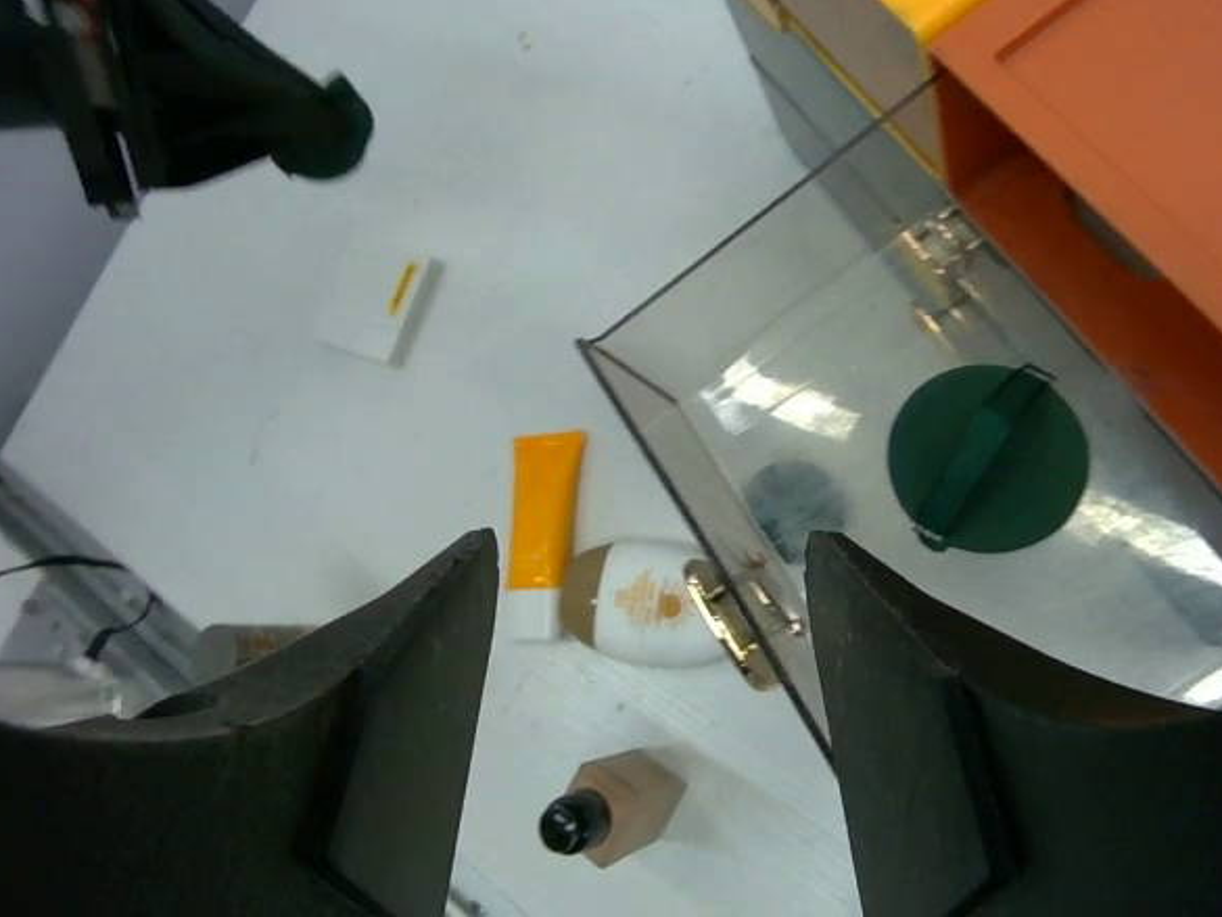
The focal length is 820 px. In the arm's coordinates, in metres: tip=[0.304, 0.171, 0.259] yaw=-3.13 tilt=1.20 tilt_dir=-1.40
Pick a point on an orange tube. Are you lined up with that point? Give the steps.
Orange tube: pixel (548, 462)
Spot straight below the gripper: (745, 589)
Offset right in the image ≈ -0.167 m
Offset up in the image ≈ 0.102 m
Image right, in the arm's axes = (cos(yaw), sin(yaw)) = (cos(-3.13), sin(-3.13)) = (-1.000, -0.012)
Image up, in the arm's axes = (-sin(yaw), cos(yaw)) = (0.012, -1.000)
Move = offset right × image right + offset up × image up = -0.167 × (-1.000, -0.012) + 0.102 × (0.012, -1.000) = (0.168, -0.100) m
Goal = tip + move = (0.304, 0.171) + (0.168, -0.100) = (0.472, 0.071) m
Length of the move = √(0.168² + (-0.100)²) = 0.196 m
Lined up (within 0.02 m)? 0.196 ≥ 0.02, so no
